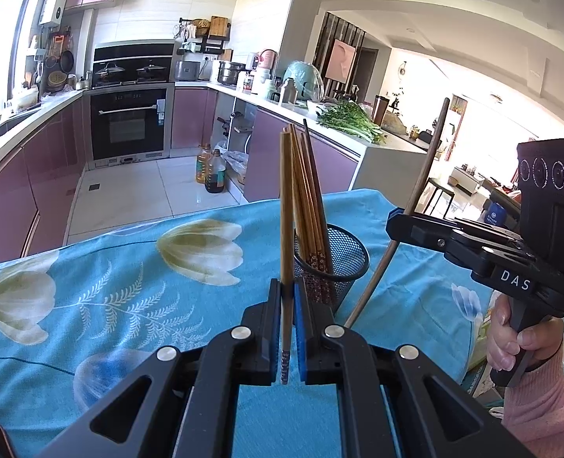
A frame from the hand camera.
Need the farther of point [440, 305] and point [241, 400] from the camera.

point [440, 305]

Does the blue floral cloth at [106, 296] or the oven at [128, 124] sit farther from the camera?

the oven

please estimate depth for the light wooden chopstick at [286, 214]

5.0 inches

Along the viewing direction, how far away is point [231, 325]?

10.0 inches

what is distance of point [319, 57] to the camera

116.3 inches

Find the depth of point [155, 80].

68.4 inches

